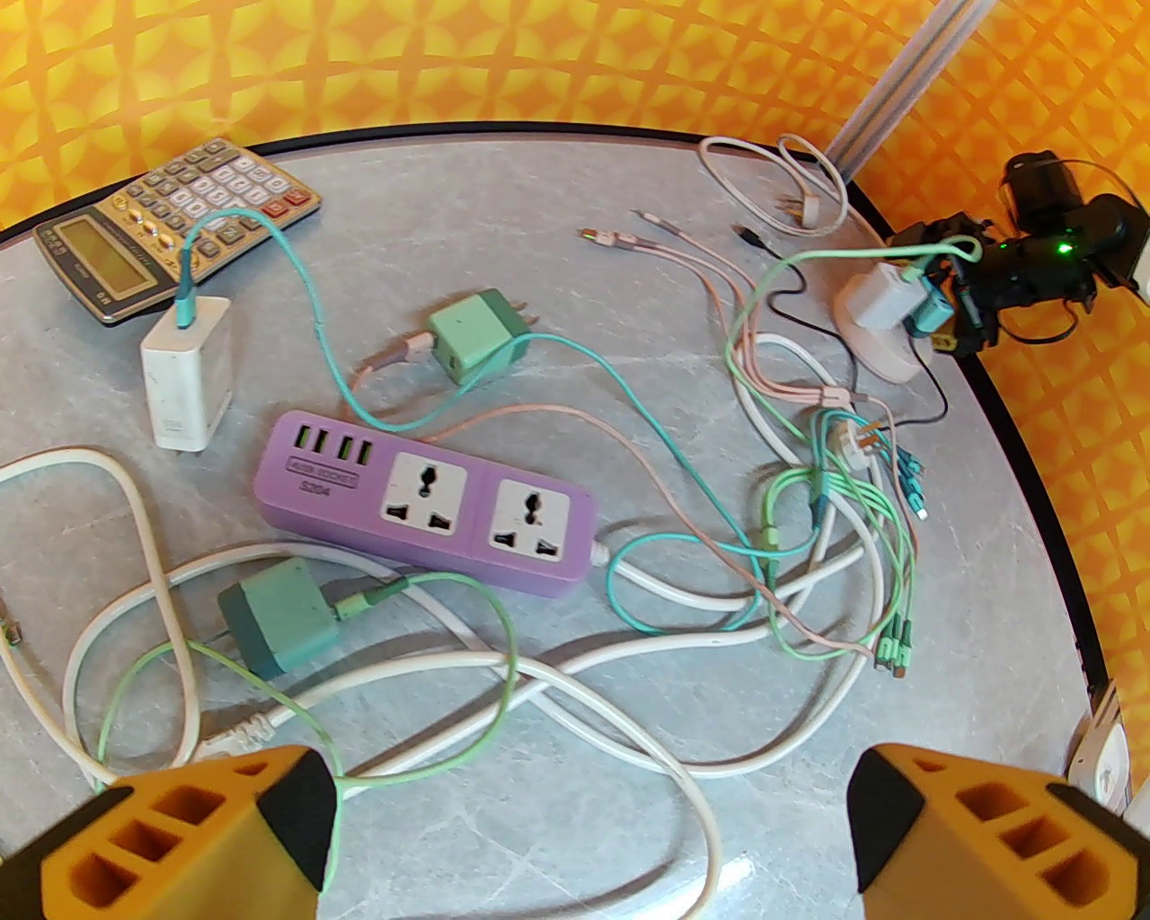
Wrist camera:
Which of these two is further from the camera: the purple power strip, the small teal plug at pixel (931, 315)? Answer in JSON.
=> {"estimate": "small teal plug"}
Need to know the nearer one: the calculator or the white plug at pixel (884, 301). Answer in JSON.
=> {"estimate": "calculator"}
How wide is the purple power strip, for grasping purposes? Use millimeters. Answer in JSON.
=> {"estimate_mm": 55}
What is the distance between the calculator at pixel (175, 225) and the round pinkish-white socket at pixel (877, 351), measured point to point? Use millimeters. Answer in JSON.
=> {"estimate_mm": 530}
